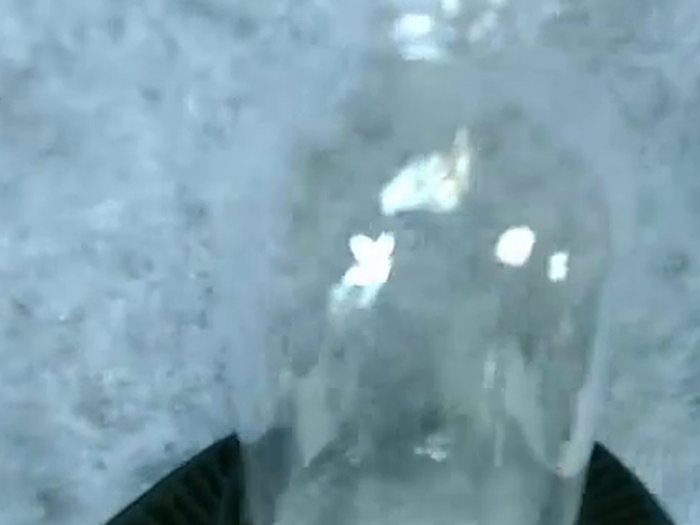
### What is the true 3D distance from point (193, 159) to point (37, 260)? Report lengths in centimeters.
About 2.2cm.

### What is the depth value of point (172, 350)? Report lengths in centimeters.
About 9.7cm.

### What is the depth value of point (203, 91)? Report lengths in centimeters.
About 8.2cm.

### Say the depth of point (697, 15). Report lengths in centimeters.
About 9.0cm.

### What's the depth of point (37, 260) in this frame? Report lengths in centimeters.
About 8.7cm.

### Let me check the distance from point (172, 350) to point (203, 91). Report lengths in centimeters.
About 3.4cm.

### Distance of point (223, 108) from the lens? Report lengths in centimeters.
About 8.3cm.

